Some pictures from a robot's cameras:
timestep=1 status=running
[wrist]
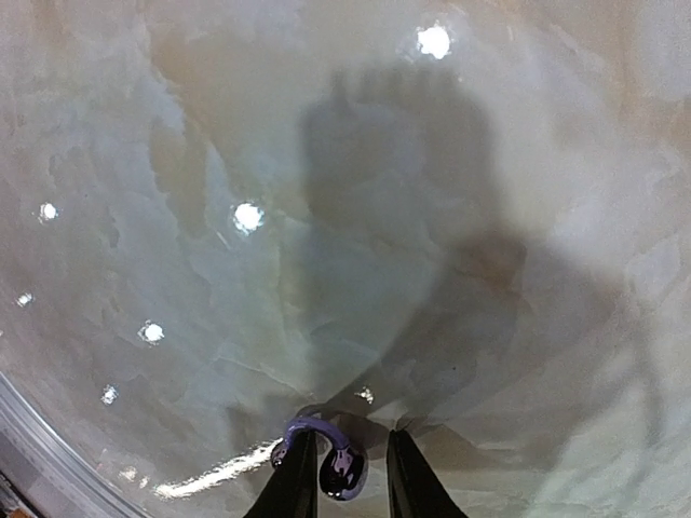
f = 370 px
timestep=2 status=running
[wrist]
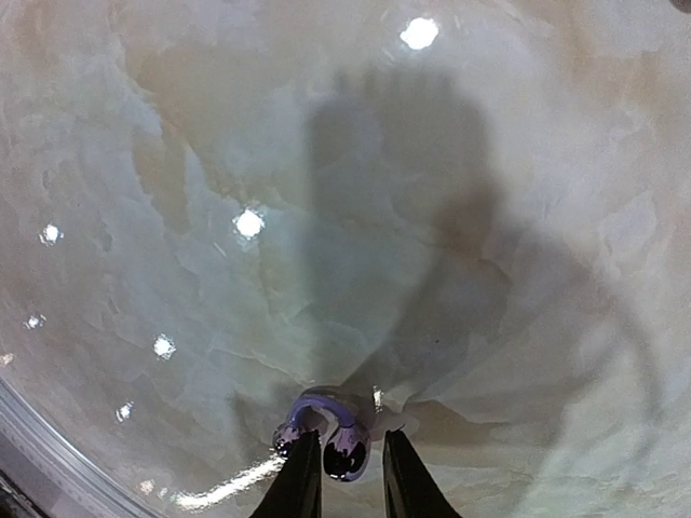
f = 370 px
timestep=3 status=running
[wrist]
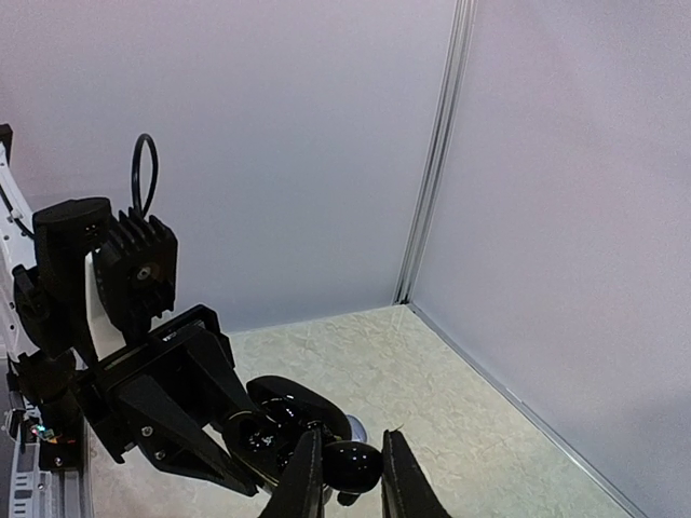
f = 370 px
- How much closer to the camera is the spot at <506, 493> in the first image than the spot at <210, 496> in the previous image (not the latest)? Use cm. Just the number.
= 4.3
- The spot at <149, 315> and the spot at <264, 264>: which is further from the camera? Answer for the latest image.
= spot at <264, 264>
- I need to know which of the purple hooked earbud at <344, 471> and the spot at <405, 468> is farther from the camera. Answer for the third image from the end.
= purple hooked earbud at <344, 471>
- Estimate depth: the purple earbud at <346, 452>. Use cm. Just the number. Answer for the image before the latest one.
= 9.2
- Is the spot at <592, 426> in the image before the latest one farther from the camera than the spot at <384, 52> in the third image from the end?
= Yes
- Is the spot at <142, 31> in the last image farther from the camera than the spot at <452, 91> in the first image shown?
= Yes
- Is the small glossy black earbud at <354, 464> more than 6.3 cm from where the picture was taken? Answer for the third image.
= Yes
